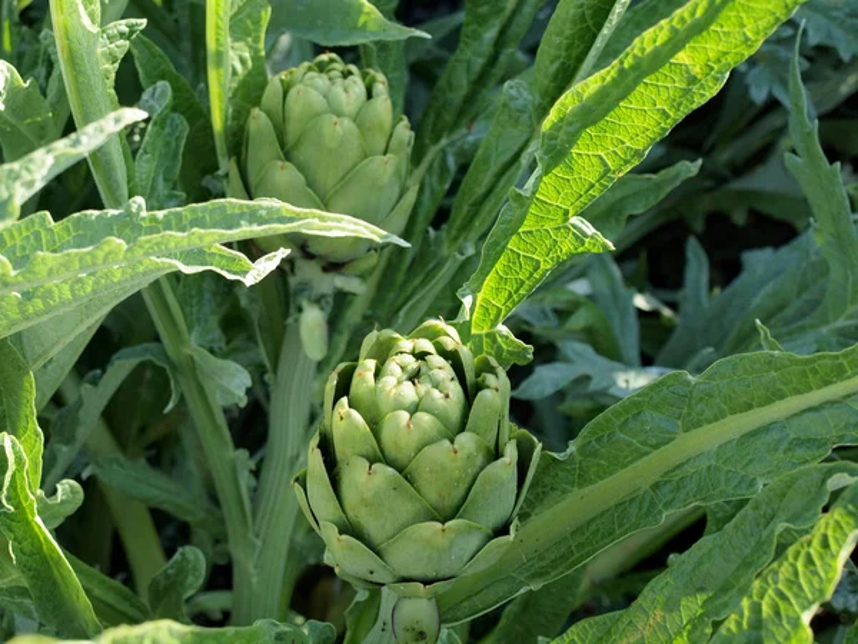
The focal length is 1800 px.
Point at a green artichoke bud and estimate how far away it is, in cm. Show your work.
Position in the image: (415, 464)
Edges: (403, 610), (435, 321)
Apparent span = √((435 - 403)² + (610 - 321)²) = 291 px
Physical span ≈ 10.4 cm
Distance = focal length × physical span / apparent span = 1800 × 10.4 / 291 = 64.3 cm
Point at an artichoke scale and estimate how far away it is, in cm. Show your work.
Position in the image: (434, 548)
Edges: (382, 558), (491, 535)
Apparent span = √((491 - 382)² + (558 - 535)²) = 111 px
Physical span ≈ 4.0 cm
Distance = focal length × physical span / apparent span = 1800 × 4.0 / 111 = 64.9 cm
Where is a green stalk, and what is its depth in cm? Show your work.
Position in the image: (209, 442)
Edges: (160, 279), (249, 620)
Apparent span = √((249 - 160)² + (620 - 279)²) = 352 px
Physical span ≈ 15.4 cm
Distance = focal length × physical span / apparent span = 1800 × 15.4 / 352 = 78.8 cm
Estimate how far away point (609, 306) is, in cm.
98.1
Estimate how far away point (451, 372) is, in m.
0.648
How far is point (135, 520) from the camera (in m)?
0.890
